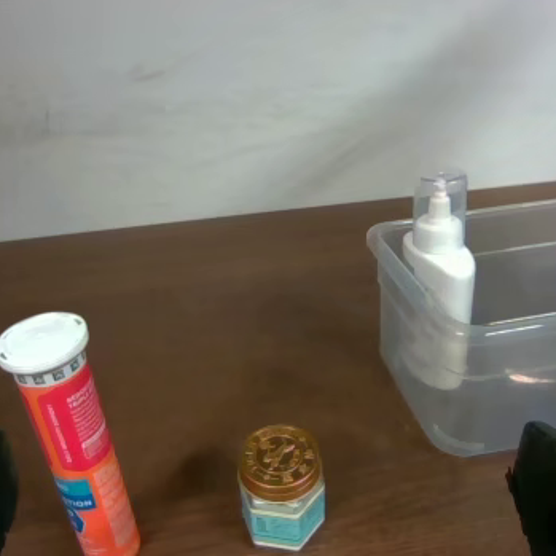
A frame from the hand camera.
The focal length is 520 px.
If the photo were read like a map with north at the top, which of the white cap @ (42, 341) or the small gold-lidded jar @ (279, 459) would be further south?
The small gold-lidded jar
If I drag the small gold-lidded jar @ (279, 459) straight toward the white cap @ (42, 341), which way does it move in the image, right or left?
Left
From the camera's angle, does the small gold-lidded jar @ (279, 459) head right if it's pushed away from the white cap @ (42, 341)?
Yes
